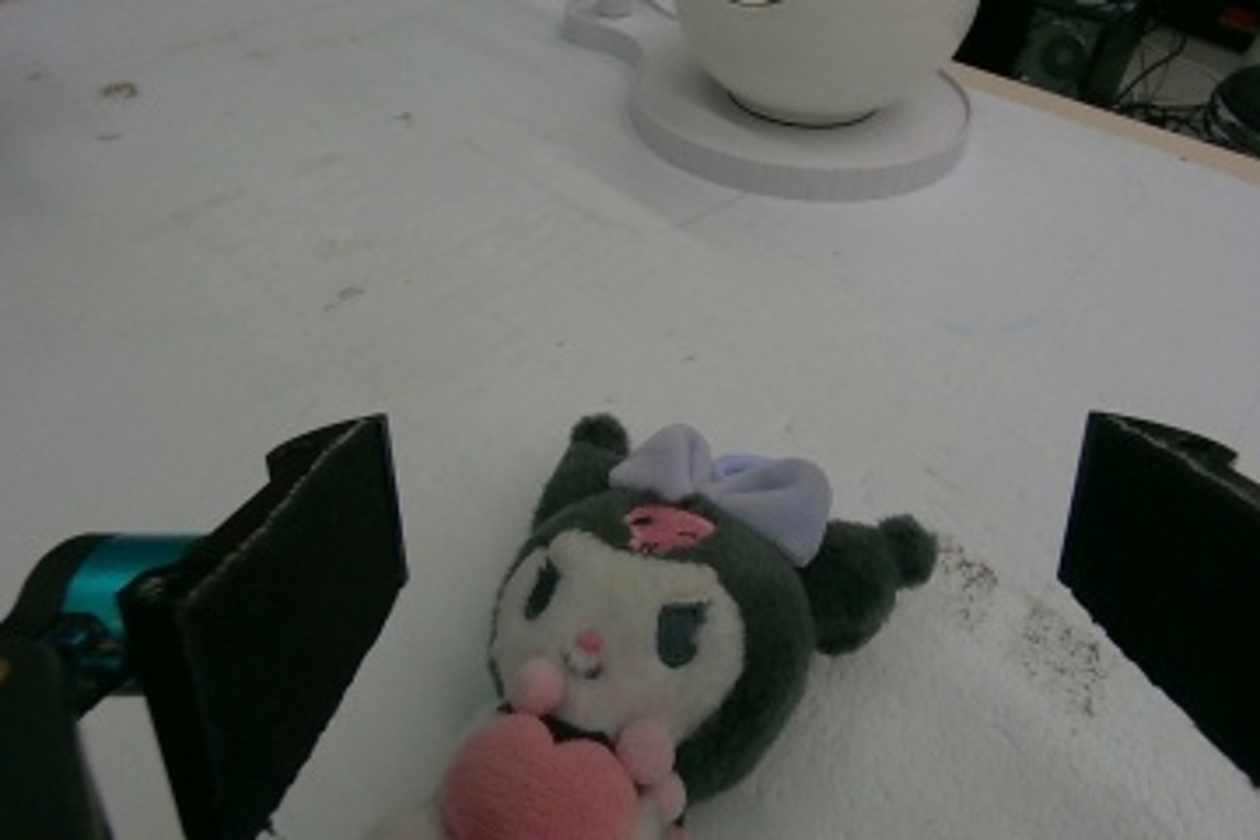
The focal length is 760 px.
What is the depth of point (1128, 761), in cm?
16.6
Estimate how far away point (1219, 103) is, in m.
0.731
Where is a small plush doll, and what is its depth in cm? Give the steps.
Location: (691, 579)
Endpoints: (499, 601), (781, 725)
Apparent size = sqrt((781 - 499)^2 + (725 - 601)^2) = 308 px
Real size: about 5.6 cm
Depth = focal length * real size / apparent size = 760 * 5.6 / 308 = 13.8 cm
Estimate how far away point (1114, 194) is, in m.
0.335
